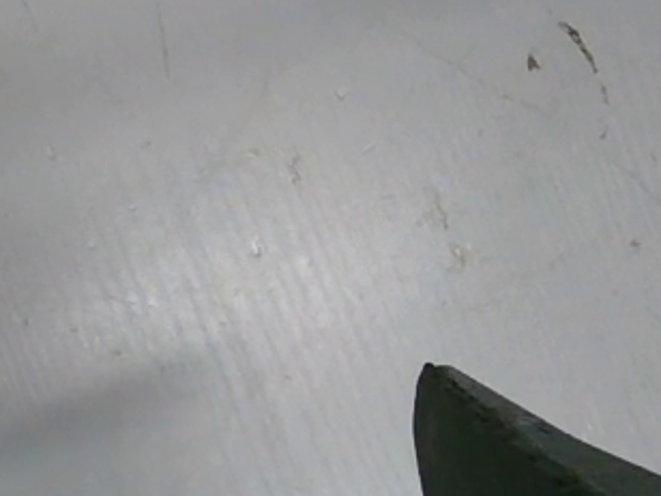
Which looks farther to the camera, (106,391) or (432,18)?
(432,18)

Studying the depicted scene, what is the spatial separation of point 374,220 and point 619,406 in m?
0.09

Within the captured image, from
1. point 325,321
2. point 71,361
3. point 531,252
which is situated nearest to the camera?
point 71,361

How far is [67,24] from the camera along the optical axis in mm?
239

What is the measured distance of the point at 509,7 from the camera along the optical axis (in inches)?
11.05

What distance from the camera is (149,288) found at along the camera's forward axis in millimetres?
241

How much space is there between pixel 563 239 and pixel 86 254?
0.445 feet

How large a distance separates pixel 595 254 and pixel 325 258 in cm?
8.1

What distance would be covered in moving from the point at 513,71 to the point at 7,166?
14.5 cm

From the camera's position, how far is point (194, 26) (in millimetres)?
250

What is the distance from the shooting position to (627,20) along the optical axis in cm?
29.2

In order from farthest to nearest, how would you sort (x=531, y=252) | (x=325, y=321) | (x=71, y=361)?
(x=531, y=252) → (x=325, y=321) → (x=71, y=361)

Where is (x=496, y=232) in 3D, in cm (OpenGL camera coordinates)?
(4.5, 0.4, -27.4)

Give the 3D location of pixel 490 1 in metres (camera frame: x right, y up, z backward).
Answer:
(0.044, 0.070, -0.279)

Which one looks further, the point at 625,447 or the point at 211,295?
the point at 625,447

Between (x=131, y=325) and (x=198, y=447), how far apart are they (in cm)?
3.7

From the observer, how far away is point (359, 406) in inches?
10.11

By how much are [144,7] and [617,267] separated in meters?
0.15

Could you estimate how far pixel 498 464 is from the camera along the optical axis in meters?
0.12

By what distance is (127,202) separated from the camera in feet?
0.79

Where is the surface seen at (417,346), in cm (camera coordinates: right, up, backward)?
(2.3, -2.7, -26.3)

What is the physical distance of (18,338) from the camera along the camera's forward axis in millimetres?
229
